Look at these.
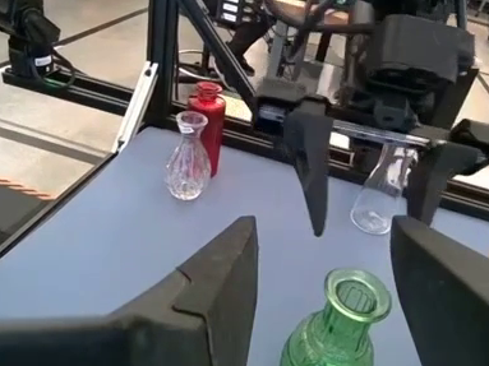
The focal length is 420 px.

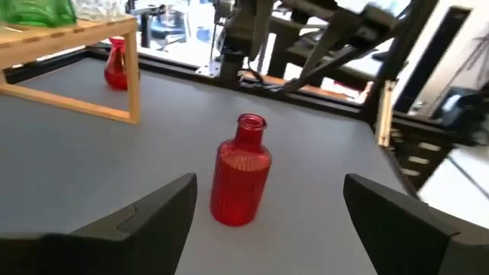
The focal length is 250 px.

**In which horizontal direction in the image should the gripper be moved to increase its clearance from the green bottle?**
right

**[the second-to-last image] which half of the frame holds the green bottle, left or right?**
right

